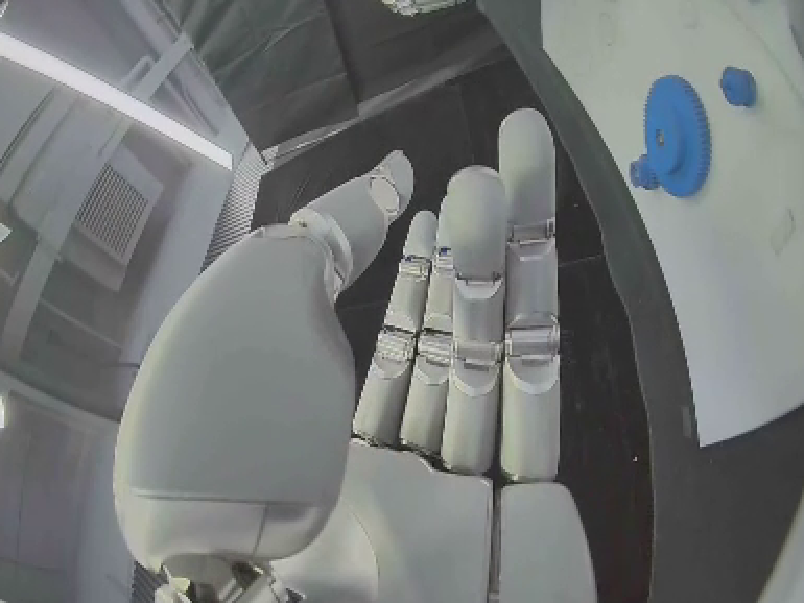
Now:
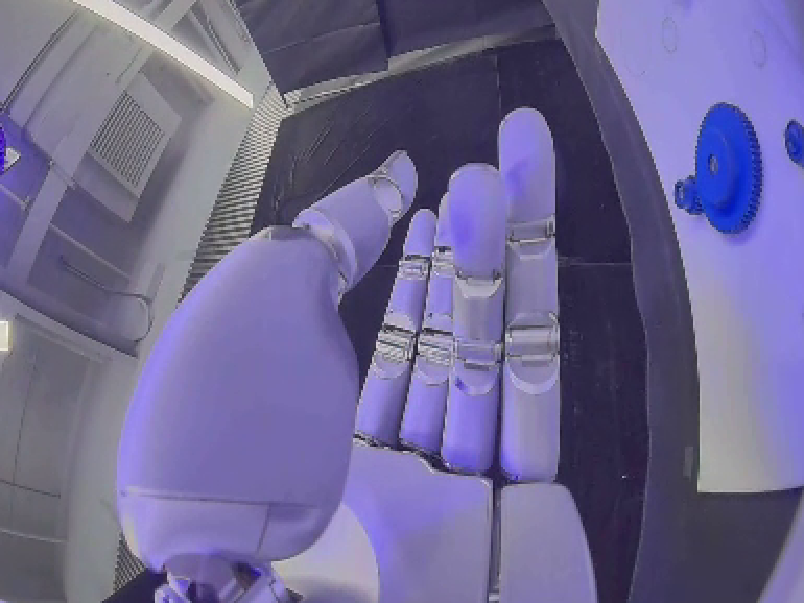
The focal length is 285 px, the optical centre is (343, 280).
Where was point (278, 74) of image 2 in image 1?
[255, 133]
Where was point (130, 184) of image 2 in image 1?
[117, 254]
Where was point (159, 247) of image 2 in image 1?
[150, 315]
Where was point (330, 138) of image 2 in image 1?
[309, 189]
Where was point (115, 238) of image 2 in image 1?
[105, 310]
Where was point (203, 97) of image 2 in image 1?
[184, 162]
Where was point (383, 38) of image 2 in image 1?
[351, 87]
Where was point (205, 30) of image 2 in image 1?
[182, 97]
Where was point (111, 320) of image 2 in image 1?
[105, 391]
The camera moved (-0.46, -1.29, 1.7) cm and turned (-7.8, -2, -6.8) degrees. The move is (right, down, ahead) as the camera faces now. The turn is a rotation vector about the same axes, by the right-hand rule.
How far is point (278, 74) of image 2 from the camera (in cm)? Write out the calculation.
In image 1: (255, 133)
Lens distortion: too large to triangulate
Depth ≈ 117.6 cm
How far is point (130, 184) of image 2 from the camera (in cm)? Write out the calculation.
In image 1: (117, 254)
Lens distortion: too large to triangulate
Depth ≈ 144.9 cm
